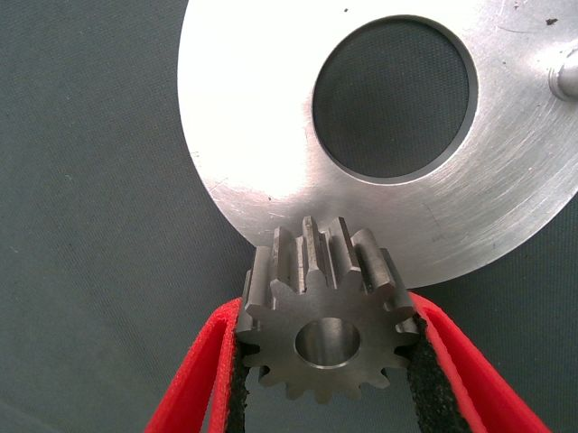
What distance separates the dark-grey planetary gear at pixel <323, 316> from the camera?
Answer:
The distance between the lens and the dark-grey planetary gear at pixel <323, 316> is 7.6 centimetres.
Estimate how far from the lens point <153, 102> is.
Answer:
Point <153, 102> lies at roughly 11.8 centimetres from the camera.
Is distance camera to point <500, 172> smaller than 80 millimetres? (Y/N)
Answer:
N
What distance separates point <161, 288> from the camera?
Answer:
The z-distance from the camera to point <161, 288> is 15.0 centimetres.
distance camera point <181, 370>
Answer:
The distance from the camera to point <181, 370> is 7.1 centimetres.
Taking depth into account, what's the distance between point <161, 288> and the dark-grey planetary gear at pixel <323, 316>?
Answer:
Point <161, 288> and the dark-grey planetary gear at pixel <323, 316> are 9.7 centimetres apart.
